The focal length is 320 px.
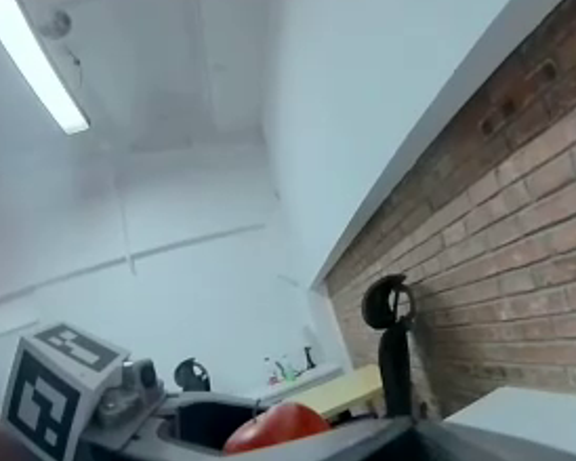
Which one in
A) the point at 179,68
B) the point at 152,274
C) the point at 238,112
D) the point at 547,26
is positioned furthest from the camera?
the point at 238,112

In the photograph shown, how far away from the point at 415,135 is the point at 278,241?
7.548 feet

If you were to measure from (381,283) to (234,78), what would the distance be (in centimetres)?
238.6

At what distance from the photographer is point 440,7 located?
1.586 feet

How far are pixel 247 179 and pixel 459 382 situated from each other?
8.672 feet

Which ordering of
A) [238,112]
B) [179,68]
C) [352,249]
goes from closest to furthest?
[352,249] < [179,68] < [238,112]

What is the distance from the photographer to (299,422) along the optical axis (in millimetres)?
200

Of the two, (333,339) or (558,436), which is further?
(333,339)

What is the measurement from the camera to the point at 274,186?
313.2 centimetres

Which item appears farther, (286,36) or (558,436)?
(286,36)

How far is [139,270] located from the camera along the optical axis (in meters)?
2.83

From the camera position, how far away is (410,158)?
2.631 ft

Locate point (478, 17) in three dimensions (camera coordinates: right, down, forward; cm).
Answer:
(25.9, -34.9, 39.7)

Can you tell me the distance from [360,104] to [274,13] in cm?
149.6

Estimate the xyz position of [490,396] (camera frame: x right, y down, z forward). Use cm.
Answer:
(47.7, 42.5, 61.7)

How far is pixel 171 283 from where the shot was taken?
9.175 feet

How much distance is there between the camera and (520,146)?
0.50 metres

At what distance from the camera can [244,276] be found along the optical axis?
2.82 metres

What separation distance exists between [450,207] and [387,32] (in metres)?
0.47

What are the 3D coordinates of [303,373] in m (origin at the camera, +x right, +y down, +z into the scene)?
(0.066, 1.057, 2.317)

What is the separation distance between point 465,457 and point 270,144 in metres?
3.07

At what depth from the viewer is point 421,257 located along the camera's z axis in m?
0.98

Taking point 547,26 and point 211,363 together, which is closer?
point 547,26
